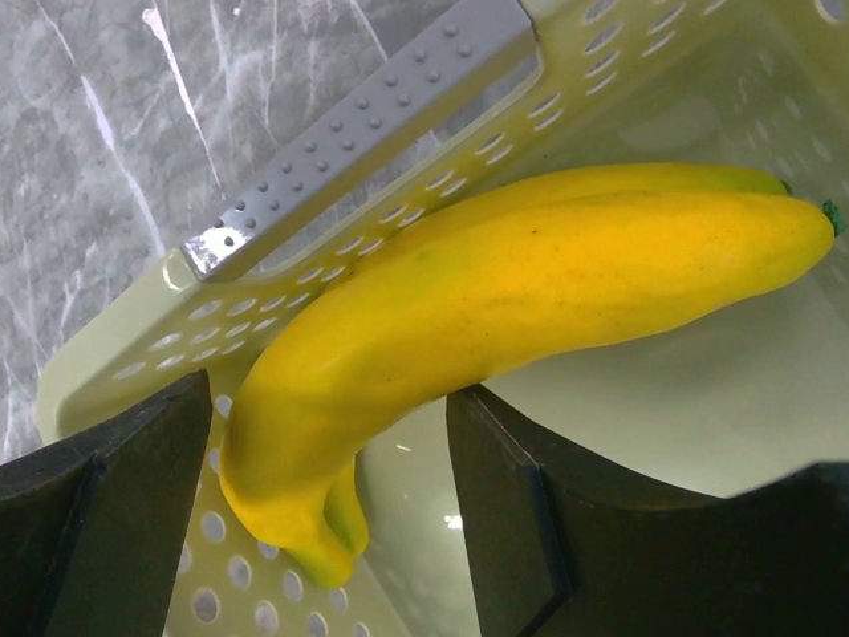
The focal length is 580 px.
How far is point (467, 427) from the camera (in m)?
0.12
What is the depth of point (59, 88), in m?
0.23
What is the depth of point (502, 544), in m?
0.10
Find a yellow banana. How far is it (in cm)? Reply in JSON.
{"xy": [581, 272], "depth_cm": 11.1}
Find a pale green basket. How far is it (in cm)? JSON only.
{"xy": [752, 82], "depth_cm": 14.9}
